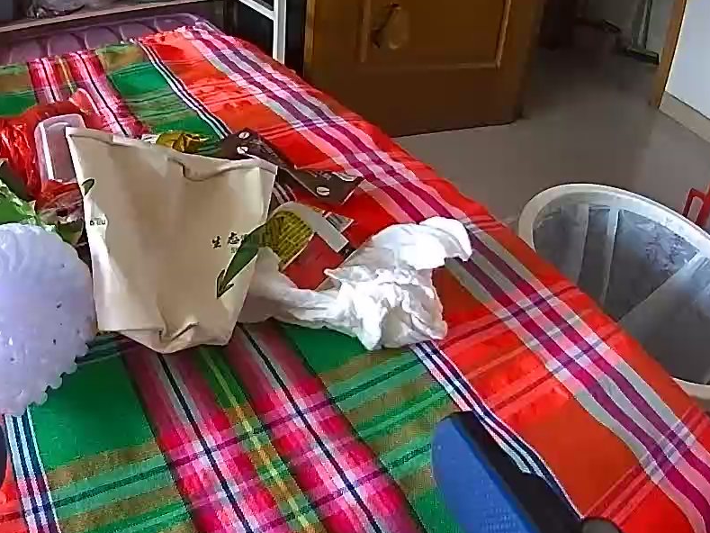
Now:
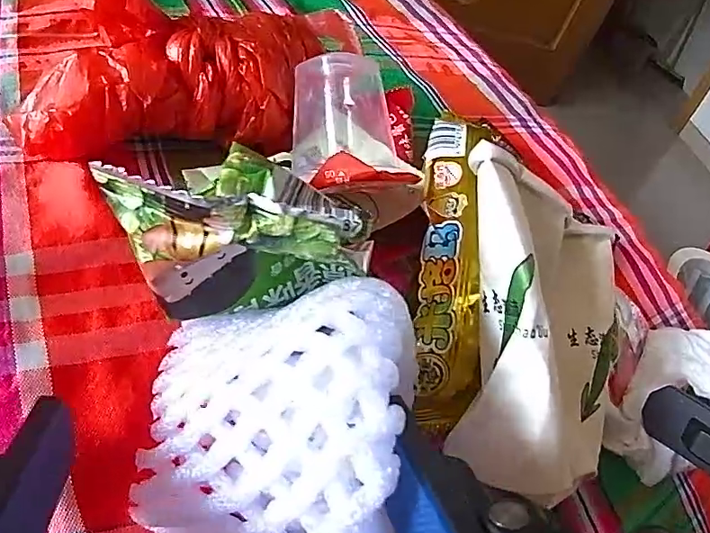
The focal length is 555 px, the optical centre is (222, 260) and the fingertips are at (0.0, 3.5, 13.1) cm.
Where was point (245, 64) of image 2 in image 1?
[17, 139]
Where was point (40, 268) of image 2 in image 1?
out of view
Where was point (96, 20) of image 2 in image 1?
out of view
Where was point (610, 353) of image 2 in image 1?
[273, 249]
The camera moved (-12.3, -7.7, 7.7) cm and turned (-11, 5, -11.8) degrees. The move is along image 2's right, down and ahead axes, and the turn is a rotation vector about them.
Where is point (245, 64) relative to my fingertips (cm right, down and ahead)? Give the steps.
Match in image 1: (17, 139)
Lens distortion: too large to triangulate
Depth ≈ 17.8 cm
Right of the camera ≈ 0.8 cm
Down from the camera ≈ -6.6 cm
Offset = (right, down, depth) − fingertips = (0.8, -6.6, 17.8) − (0.0, 3.5, 13.1) = (0.8, -10.1, 4.7) cm
Would closing now pinch that exact spot? no
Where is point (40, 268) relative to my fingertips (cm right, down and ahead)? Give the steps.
Match in image 1: out of view, so can't triangulate
Depth ≈ 15.7 cm
Right of the camera ≈ -5.4 cm
Down from the camera ≈ 0.3 cm
Offset = (right, down, depth) − fingertips = (-5.4, 0.3, 15.7) − (0.0, 3.5, 13.1) = (-5.4, -3.2, 2.6) cm
Would closing now pinch that exact spot? no
